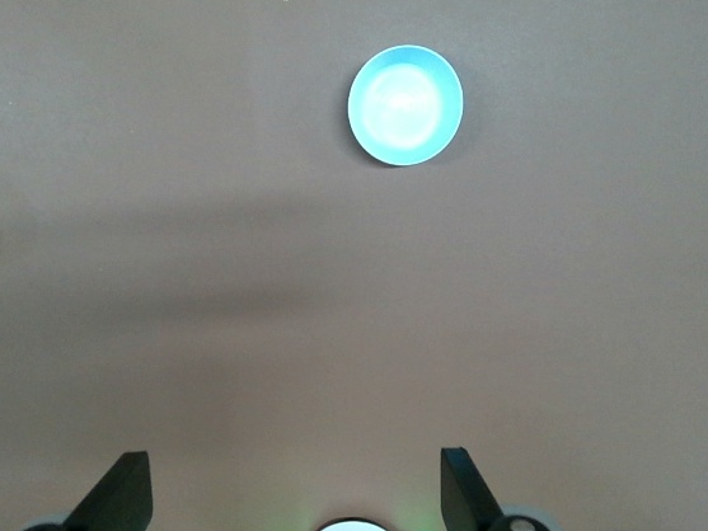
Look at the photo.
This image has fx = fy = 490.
Prompt: For my lab report, what is the width of the light blue bowl?
Response: Roughly 121 mm.

